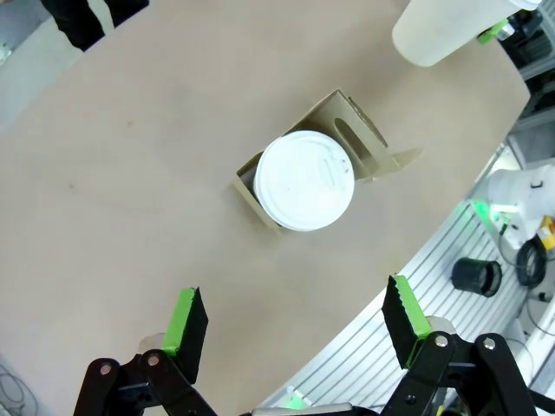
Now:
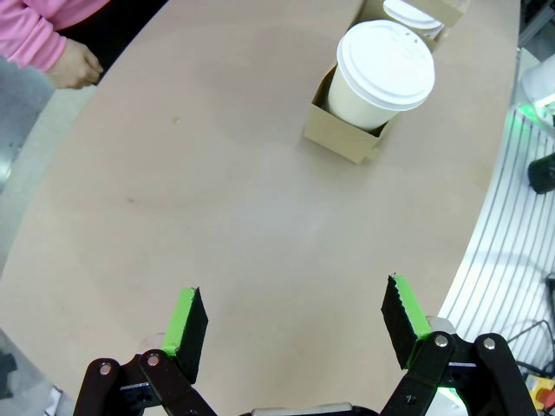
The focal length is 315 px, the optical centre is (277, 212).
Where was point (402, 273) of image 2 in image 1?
[279, 330]
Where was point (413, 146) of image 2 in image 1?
[333, 225]
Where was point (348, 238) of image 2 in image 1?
[241, 287]
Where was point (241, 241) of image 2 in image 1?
[151, 259]
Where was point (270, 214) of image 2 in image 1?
[181, 245]
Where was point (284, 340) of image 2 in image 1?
hidden
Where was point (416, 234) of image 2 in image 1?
[304, 302]
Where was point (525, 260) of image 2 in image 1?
hidden
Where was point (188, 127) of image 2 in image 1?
[137, 139]
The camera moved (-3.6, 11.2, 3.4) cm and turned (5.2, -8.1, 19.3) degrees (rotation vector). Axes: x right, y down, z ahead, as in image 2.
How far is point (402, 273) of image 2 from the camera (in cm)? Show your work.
In image 1: (279, 330)
Lens distortion: too large to triangulate
Depth ≈ 38.2 cm
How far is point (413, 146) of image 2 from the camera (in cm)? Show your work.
In image 1: (333, 225)
Lens distortion: too large to triangulate
Depth ≈ 40.5 cm
